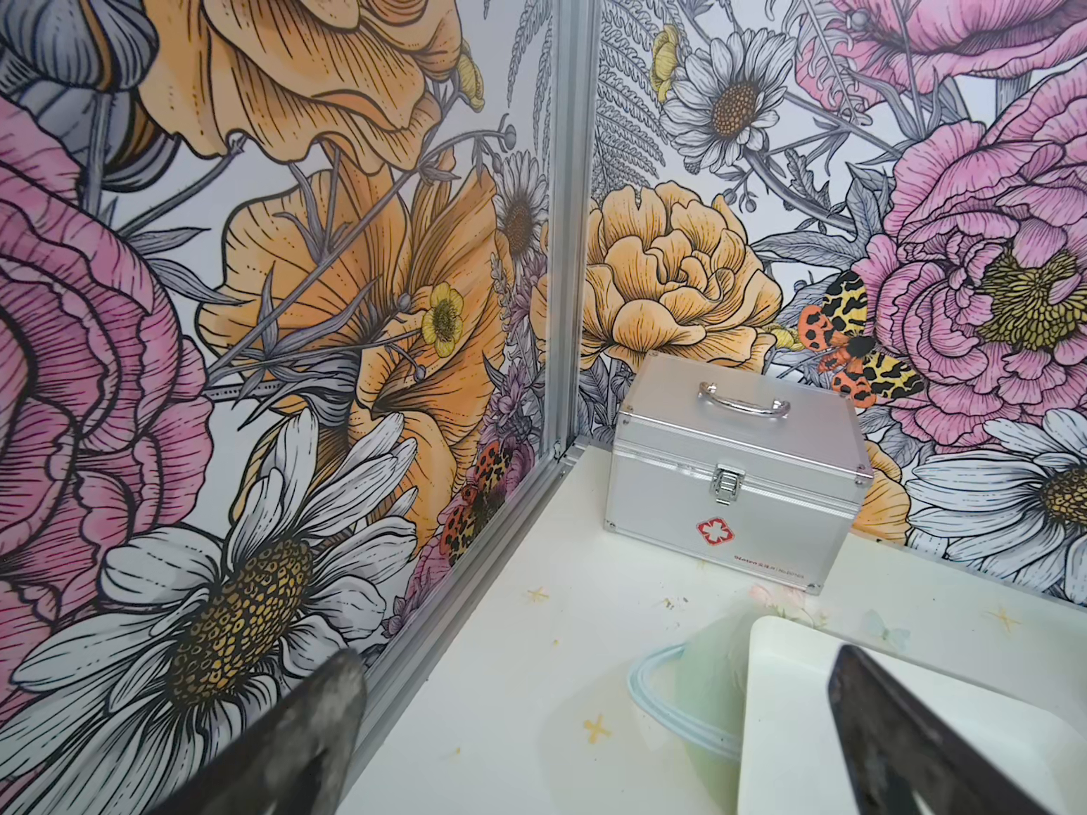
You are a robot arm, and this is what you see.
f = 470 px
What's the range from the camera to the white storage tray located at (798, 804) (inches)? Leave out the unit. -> 14.4
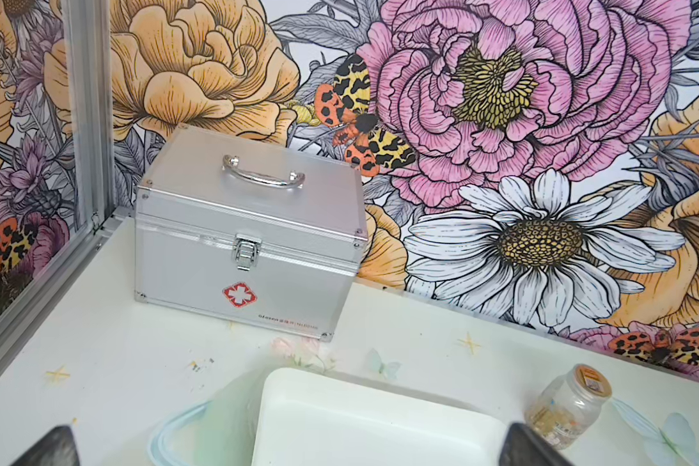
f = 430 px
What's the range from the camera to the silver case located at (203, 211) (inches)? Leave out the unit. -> 18.1
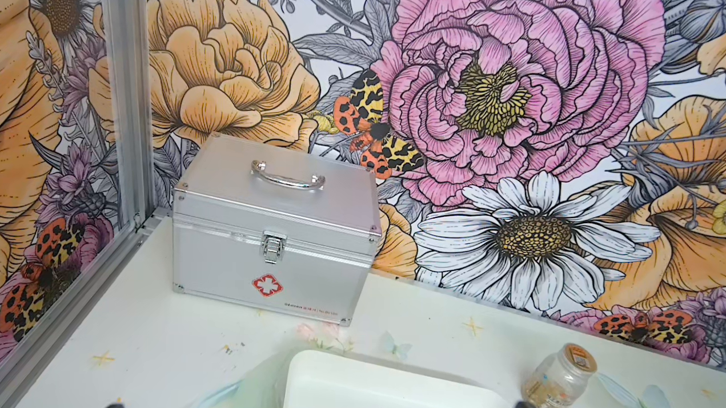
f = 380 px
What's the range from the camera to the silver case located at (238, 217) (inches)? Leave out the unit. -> 18.1
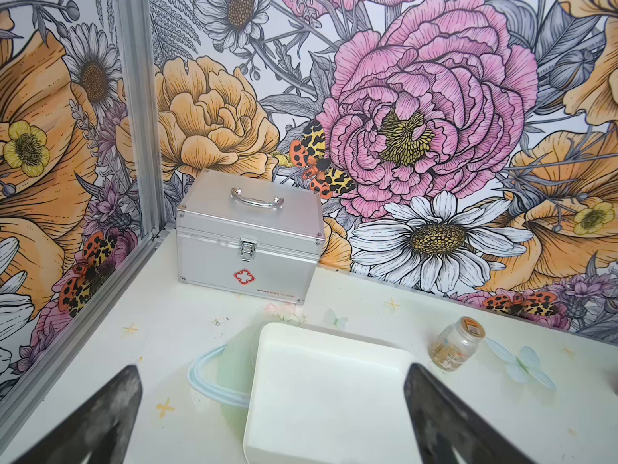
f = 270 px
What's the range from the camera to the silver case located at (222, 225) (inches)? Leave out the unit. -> 17.6
